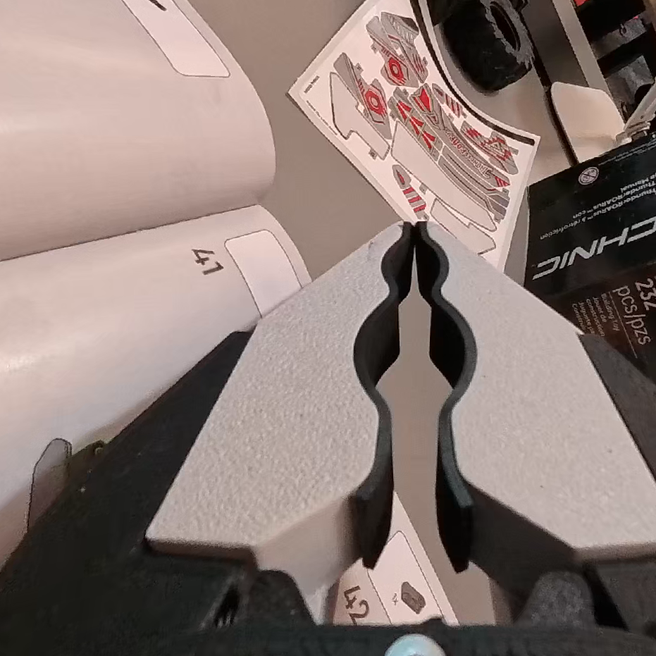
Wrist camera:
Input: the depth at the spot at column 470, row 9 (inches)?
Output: roughly 10.9 in
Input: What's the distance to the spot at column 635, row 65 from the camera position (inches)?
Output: roughly 76.9 in
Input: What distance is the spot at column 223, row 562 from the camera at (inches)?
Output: roughly 2.7 in
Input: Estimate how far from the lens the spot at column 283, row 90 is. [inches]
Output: roughly 7.6 in
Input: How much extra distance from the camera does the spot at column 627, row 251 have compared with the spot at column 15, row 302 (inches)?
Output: roughly 4.1 in
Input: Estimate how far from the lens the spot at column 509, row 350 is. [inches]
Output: roughly 3.5 in
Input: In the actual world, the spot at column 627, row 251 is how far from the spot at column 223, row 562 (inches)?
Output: roughly 8.5 in
